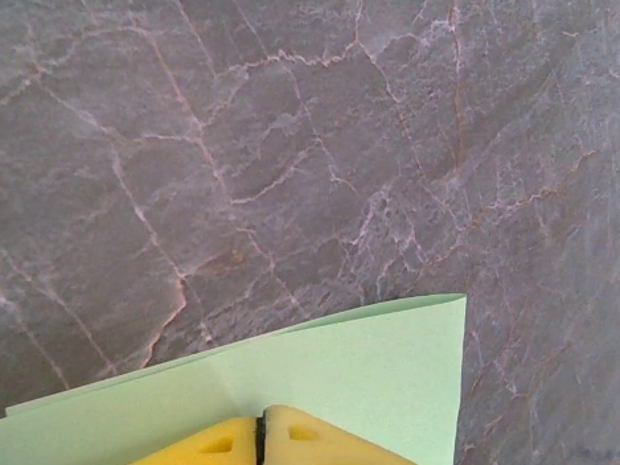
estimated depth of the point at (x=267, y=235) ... 3.6 inches
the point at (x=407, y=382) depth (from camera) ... 4.8 inches
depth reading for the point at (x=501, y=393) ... 6.1 inches
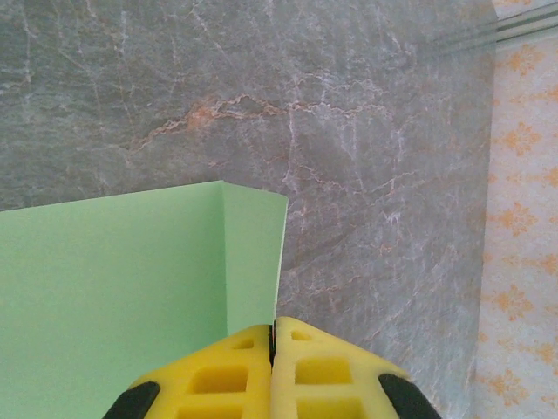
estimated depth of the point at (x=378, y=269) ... 11.1 inches
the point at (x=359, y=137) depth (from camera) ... 9.9 inches
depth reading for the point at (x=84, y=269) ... 4.6 inches
